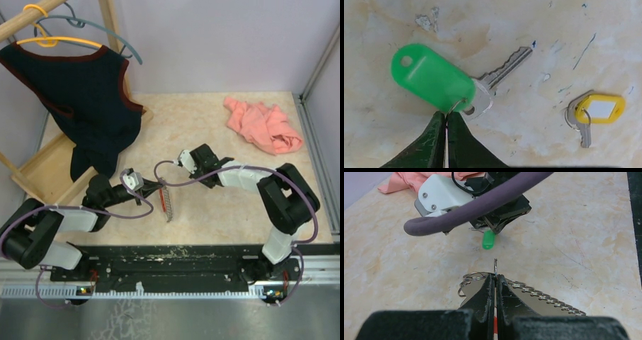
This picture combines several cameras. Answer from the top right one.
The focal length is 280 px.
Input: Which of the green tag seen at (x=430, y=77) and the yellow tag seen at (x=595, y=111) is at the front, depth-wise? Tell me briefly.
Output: The closer one is the green tag.
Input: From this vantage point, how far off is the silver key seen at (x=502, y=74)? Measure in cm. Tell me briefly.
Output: Depth: 15.6 cm.
